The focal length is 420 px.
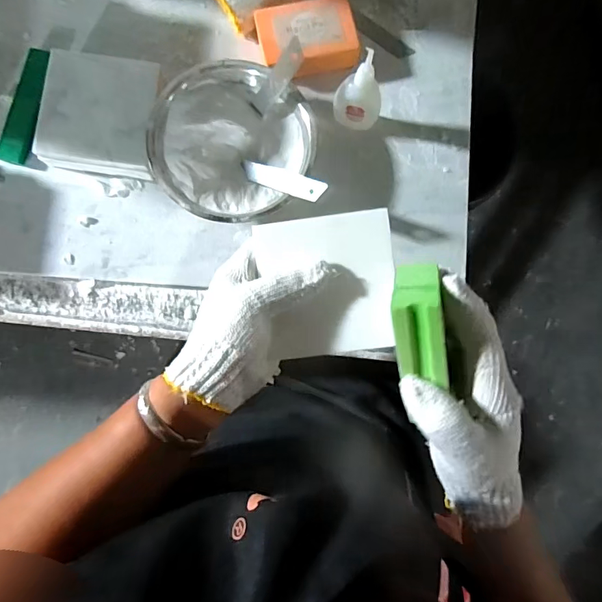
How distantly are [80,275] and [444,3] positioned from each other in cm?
47.8

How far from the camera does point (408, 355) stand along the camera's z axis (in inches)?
10.02

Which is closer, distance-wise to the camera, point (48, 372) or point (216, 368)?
point (216, 368)

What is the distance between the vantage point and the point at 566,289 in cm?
124.1

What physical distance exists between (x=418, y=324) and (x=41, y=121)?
1.255 ft

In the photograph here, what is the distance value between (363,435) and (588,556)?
1203mm

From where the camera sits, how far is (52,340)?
1.206 metres

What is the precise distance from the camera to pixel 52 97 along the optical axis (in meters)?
0.395

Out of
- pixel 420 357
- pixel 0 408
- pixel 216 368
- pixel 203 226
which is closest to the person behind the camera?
pixel 420 357

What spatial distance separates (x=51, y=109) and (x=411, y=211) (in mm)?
351

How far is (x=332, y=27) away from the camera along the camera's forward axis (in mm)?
397

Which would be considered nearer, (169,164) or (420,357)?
(420,357)

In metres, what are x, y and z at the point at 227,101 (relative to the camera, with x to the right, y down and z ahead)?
(-0.067, -0.188, 0.394)

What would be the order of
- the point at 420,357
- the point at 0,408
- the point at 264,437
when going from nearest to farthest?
the point at 420,357 < the point at 264,437 < the point at 0,408

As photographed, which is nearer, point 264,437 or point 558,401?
point 264,437

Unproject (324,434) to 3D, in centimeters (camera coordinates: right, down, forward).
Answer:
(2.3, 12.4, 39.5)

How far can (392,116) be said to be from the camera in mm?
426

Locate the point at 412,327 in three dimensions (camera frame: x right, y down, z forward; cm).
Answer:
(6.7, 1.6, 24.5)

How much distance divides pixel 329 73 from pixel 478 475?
14.86 inches

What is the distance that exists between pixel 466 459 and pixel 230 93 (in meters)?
0.364

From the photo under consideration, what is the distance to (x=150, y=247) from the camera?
0.419 m

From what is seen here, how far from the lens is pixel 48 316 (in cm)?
42.7

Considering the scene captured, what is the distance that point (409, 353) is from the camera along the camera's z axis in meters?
0.254
